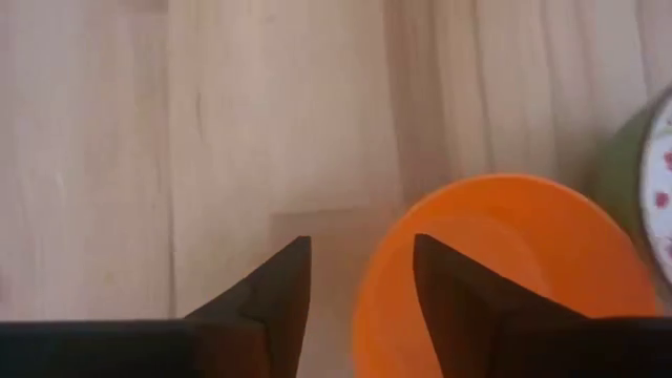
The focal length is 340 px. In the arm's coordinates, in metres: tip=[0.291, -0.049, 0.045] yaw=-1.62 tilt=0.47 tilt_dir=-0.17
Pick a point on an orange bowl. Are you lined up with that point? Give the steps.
Orange bowl: at (517, 221)
Where the gripper would land: (347, 242)
Error right in the picture ≈ 0.080 m
Error up in the picture ≈ 0.010 m
Picture right, in the arm's axes = (cos(yaw), sin(yaw)) = (cos(-1.62), sin(-1.62)) = (-0.049, -0.999)
Picture up, in the arm's axes = (-sin(yaw), cos(yaw)) = (0.999, -0.049)
Move = error right × picture right + error up × picture up = 0.080 × (-0.049, -0.999) + 0.010 × (0.999, -0.049) = (0.006, -0.080) m
Target = tip + move = (0.291, -0.049) + (0.006, -0.080) = (0.297, -0.129) m
Length of the move = √(0.006² + (-0.080)²) = 0.080 m
Lined up (within 0.02 m)? 0.080 ≥ 0.02, so no
